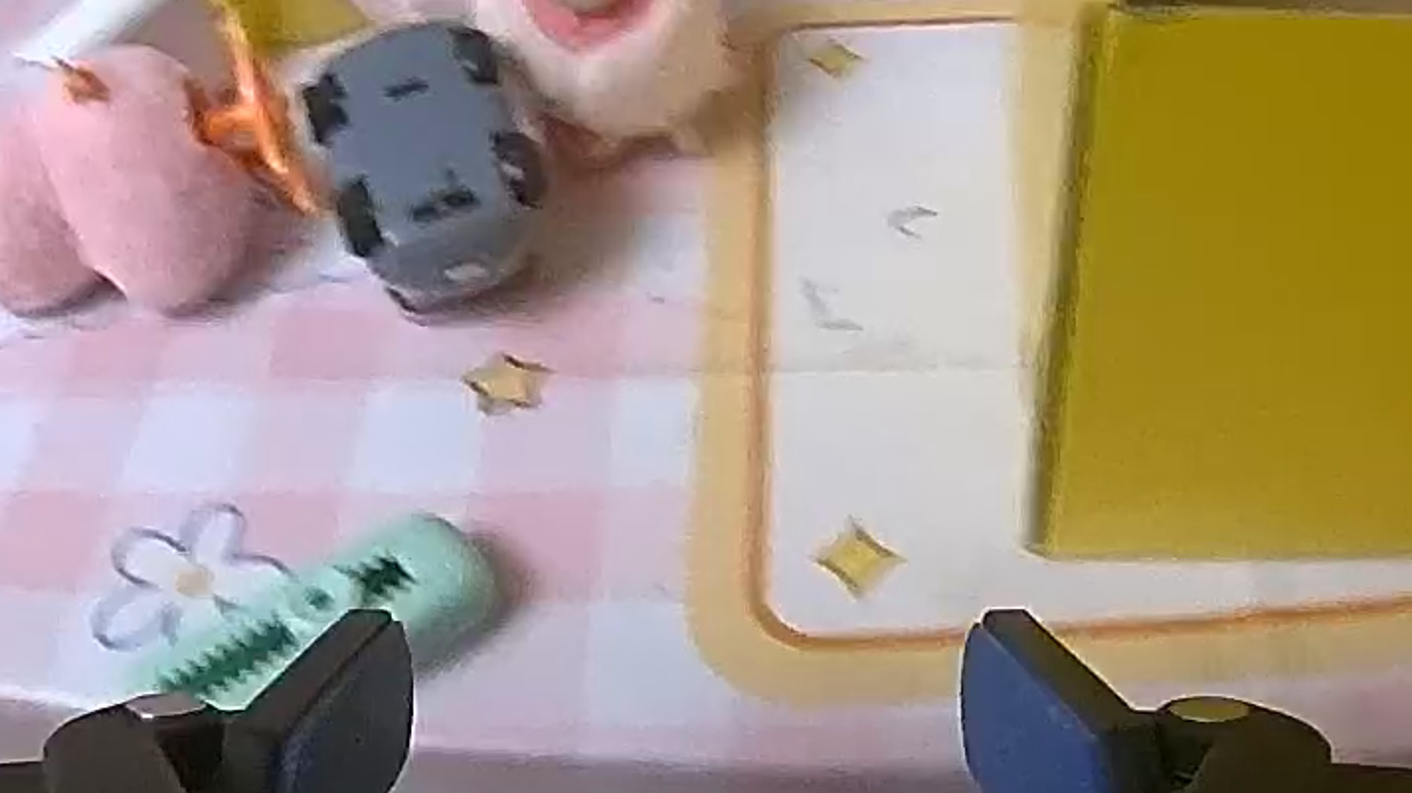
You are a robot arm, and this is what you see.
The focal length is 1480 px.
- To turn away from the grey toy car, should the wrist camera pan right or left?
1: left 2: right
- 2: right
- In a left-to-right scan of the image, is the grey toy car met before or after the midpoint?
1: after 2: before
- 2: before
